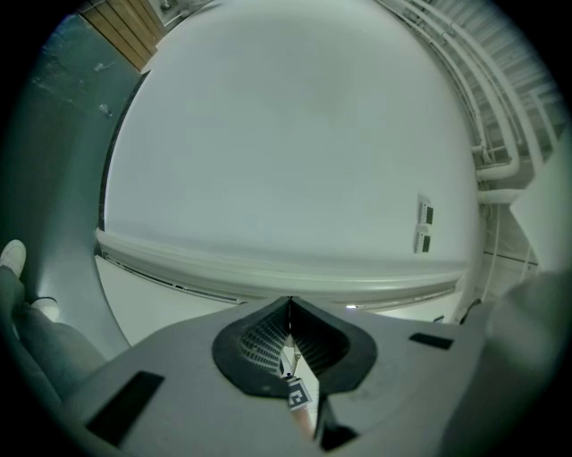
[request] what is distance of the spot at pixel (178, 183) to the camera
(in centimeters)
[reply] Roughly 35.5 centimeters.
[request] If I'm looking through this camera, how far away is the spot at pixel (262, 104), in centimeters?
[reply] Roughly 34.8 centimeters.
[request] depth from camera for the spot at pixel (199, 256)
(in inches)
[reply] Roughly 14.2 inches.
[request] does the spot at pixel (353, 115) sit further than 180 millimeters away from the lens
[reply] Yep.
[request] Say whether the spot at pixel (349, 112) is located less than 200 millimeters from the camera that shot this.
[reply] Nope.
